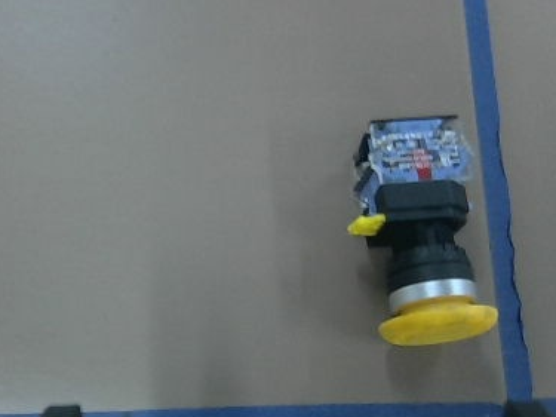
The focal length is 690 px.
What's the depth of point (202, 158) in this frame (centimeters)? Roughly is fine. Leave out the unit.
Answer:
27
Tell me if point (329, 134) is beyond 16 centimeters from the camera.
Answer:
yes
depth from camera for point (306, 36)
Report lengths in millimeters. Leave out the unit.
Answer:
289
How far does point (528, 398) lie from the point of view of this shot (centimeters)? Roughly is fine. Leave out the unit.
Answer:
25
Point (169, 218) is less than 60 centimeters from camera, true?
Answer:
yes
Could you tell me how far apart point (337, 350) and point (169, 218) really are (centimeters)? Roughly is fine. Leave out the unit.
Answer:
8
